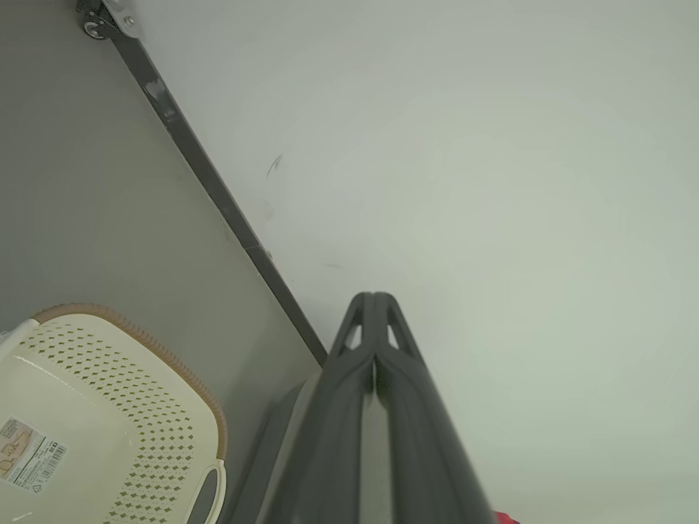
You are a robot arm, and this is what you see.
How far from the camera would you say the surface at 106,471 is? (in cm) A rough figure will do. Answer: Roughly 49 centimetres.
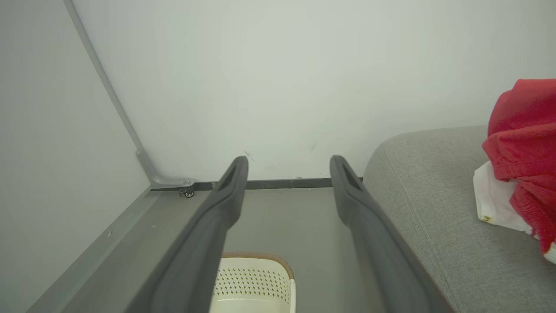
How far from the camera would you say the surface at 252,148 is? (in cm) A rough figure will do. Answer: Roughly 87 centimetres.
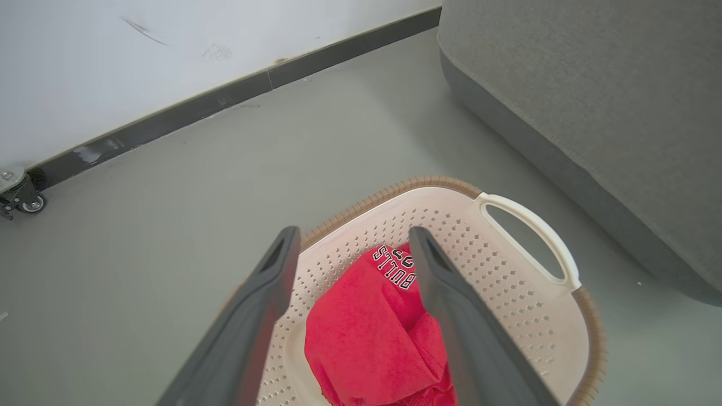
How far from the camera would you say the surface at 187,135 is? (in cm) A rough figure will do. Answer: Roughly 56 centimetres.
